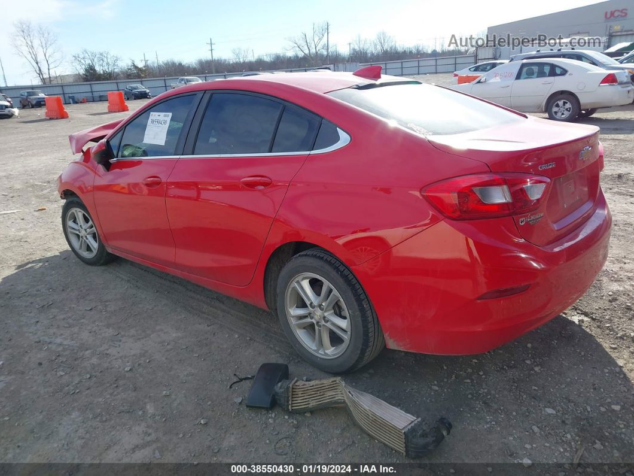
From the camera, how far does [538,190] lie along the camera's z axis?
2.33m

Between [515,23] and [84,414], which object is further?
[515,23]

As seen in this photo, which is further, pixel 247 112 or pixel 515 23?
pixel 515 23

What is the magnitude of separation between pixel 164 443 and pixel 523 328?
6.29 feet

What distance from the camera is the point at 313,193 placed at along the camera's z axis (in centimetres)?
267

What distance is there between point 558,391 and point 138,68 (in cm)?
7697

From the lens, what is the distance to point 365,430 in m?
2.45

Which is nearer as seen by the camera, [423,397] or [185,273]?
[423,397]

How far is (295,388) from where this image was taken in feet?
8.78

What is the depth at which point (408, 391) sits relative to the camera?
2.75 m

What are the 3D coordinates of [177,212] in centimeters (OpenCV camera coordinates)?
(-101, -18, 349)

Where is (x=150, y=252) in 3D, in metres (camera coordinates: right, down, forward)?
(-1.37, 0.12, 3.96)

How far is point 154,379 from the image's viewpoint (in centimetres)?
302

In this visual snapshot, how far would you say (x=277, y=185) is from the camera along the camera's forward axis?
9.34 ft

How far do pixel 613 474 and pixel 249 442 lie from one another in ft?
5.53

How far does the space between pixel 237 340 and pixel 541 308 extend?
1981 millimetres

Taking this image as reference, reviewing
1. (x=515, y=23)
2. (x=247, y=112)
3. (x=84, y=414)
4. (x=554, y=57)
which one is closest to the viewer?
(x=84, y=414)

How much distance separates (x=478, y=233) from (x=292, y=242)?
42.9 inches

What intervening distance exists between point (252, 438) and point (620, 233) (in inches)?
165

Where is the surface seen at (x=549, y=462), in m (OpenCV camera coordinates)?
(1.06, 1.03, 2.21)

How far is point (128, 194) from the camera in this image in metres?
3.91

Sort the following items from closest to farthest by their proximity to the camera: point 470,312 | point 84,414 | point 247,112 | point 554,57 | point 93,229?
point 470,312 < point 84,414 < point 247,112 < point 93,229 < point 554,57

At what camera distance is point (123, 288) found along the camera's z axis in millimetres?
4340
